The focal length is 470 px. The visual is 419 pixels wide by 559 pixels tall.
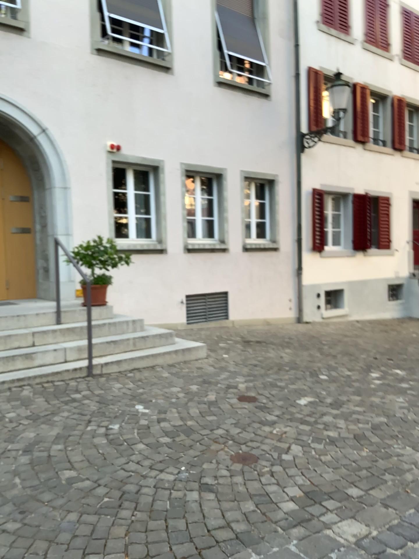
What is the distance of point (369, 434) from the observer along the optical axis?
12.0 ft

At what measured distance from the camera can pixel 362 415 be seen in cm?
390

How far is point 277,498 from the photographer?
262 cm

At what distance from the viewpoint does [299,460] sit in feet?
10.4

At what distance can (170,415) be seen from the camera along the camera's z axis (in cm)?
389

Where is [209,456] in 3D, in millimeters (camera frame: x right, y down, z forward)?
(6, 1237, 3166)

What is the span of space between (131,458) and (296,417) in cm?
147

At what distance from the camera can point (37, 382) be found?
4.78 meters

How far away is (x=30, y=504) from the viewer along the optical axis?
8.26ft

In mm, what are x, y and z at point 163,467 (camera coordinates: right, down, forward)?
(-286, 1237, 2988)

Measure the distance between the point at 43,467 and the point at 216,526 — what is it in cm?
119

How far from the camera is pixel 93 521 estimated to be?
2391 millimetres

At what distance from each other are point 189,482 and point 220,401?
1430 mm

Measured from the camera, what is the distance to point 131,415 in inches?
153

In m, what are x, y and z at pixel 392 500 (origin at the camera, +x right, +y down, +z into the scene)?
(1.06, 1.30, 2.69)
